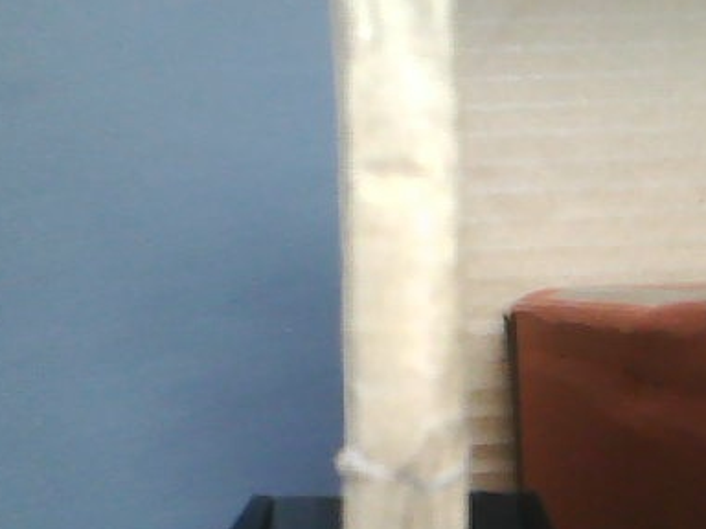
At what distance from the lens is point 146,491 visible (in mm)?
505

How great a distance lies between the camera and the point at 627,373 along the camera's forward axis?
0.134 meters

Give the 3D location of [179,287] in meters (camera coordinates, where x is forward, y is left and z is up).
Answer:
(0.584, 0.111, -0.015)

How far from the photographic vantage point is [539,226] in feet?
0.859

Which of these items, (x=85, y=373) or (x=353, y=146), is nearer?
(x=353, y=146)

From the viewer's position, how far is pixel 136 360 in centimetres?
55.2

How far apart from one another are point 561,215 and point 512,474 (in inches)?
3.16

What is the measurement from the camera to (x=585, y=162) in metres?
0.258

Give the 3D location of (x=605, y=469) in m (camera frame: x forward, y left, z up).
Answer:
(0.146, -0.041, -0.034)

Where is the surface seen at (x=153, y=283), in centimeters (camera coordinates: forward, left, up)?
(58.4, 12.8, -1.3)

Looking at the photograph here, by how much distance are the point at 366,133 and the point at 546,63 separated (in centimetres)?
18.4

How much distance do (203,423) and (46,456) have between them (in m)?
0.087

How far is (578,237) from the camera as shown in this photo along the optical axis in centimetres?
26.1

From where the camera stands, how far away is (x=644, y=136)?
26.0cm

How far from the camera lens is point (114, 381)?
0.542 meters

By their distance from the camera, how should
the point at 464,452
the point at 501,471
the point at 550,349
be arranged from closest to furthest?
the point at 464,452 < the point at 550,349 < the point at 501,471

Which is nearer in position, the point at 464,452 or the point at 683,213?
the point at 464,452

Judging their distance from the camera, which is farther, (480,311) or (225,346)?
(225,346)

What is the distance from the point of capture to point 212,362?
0.554 metres

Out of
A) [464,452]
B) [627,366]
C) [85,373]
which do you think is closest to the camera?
[464,452]

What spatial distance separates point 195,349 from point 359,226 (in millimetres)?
483

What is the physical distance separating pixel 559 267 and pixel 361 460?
0.622ft
